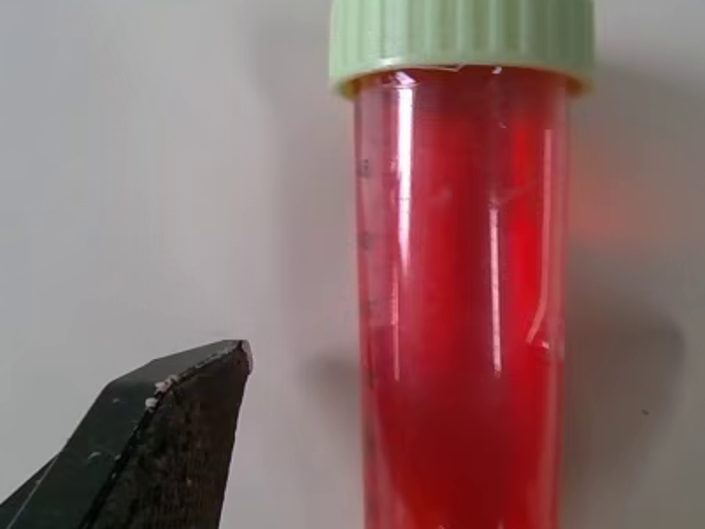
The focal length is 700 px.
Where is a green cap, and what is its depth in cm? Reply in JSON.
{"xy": [437, 13], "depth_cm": 8.1}
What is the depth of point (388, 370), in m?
0.093
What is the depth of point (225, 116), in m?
0.106
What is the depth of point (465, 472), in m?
0.091
